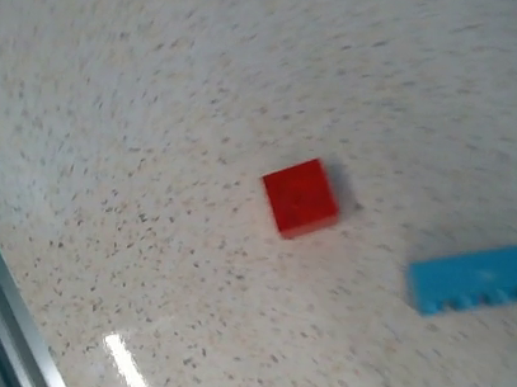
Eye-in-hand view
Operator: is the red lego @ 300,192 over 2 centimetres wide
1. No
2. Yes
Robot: 2
